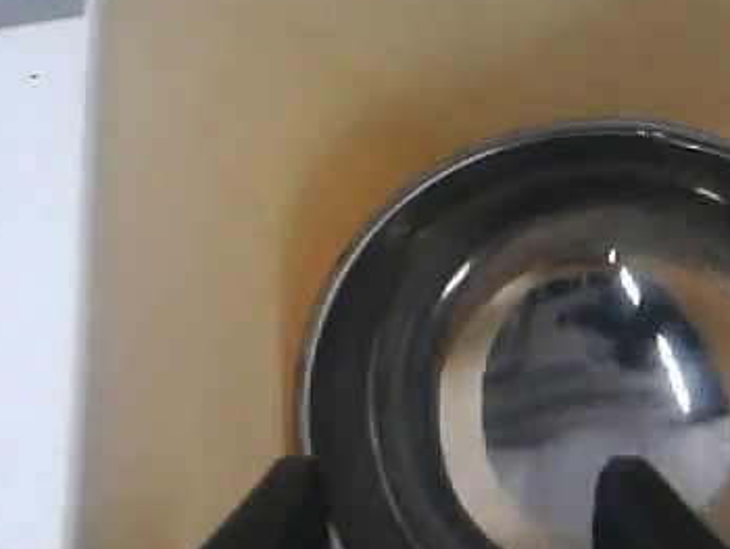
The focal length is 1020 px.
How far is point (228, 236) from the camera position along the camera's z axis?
6.55 inches

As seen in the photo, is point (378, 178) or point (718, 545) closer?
point (718, 545)

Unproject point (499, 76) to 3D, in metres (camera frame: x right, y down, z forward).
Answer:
(0.030, -0.045, 0.229)

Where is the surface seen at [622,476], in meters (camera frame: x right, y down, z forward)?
(0.027, 0.022, 0.108)

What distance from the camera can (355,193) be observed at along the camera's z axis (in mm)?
233

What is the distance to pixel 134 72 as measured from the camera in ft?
0.47

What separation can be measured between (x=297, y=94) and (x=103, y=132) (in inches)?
2.80

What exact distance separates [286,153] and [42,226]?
121 millimetres

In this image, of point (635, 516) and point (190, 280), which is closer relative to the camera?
point (635, 516)

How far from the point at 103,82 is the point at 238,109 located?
0.145ft

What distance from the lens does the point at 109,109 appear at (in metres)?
0.14

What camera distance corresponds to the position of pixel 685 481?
168mm

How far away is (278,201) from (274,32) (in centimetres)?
3.3

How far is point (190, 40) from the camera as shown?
157 mm

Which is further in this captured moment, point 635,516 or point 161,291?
point 161,291

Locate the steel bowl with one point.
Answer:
(620,410)

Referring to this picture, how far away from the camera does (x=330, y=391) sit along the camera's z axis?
0.566ft

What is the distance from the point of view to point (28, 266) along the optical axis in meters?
0.29
